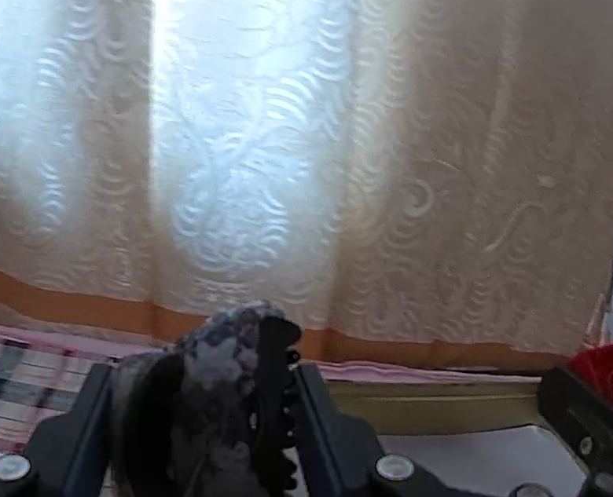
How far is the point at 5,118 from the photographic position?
307 millimetres

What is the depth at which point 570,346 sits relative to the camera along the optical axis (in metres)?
0.479

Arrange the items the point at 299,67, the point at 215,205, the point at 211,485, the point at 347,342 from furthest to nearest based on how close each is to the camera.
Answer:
the point at 347,342 → the point at 215,205 → the point at 299,67 → the point at 211,485

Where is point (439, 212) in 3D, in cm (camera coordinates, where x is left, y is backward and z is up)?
(-10.9, -38.0, 2.9)

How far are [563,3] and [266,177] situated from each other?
0.298 meters

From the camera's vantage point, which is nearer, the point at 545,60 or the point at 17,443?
the point at 17,443

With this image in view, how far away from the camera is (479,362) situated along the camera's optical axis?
0.450 m

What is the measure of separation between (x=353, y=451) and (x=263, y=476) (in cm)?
2.1

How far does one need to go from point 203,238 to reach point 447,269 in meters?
0.207

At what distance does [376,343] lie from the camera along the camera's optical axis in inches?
16.43

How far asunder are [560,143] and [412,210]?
153 mm

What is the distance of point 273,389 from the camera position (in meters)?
0.101

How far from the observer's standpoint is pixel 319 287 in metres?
0.383

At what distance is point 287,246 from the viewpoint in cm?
36.0

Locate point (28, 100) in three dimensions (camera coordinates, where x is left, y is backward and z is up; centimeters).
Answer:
(19.7, -29.5, 11.1)

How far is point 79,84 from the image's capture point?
28.3 cm

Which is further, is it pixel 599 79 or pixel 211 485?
pixel 599 79
